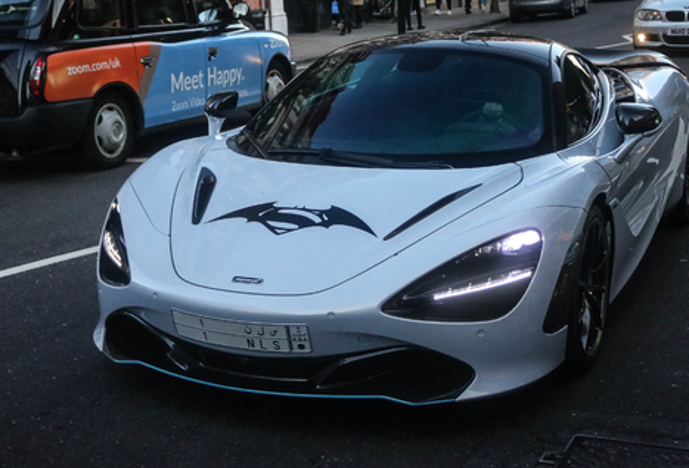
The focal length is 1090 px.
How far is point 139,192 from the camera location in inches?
173

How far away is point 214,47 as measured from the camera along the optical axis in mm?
10148

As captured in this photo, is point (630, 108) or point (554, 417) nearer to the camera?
point (554, 417)

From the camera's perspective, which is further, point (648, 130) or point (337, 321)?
point (648, 130)

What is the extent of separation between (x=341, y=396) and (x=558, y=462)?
0.71 m

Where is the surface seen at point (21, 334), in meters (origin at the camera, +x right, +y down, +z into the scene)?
(-1.41, 0.44, 4.79)

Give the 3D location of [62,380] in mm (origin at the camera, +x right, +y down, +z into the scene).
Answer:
(-1086, 563, 4224)

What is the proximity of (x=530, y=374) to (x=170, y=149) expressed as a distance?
6.86 ft

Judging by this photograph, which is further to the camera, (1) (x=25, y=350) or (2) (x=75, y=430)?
(1) (x=25, y=350)

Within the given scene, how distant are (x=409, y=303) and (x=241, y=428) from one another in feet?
2.44

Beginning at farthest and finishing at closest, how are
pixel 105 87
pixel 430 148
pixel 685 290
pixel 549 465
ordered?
pixel 105 87 → pixel 685 290 → pixel 430 148 → pixel 549 465

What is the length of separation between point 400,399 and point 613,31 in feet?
72.6

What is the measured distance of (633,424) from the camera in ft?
12.1

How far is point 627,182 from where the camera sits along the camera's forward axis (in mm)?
4719

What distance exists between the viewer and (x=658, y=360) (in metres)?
4.31

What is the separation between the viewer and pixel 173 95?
31.9ft

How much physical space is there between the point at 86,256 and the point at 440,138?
8.42 feet

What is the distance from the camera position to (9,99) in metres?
8.42

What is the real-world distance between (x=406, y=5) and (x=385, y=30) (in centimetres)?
172

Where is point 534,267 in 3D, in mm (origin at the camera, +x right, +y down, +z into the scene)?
(628, 112, 3622)

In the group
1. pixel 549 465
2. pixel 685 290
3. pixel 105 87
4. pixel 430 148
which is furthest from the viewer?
pixel 105 87

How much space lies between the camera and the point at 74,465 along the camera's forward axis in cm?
348

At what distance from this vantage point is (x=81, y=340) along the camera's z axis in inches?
185
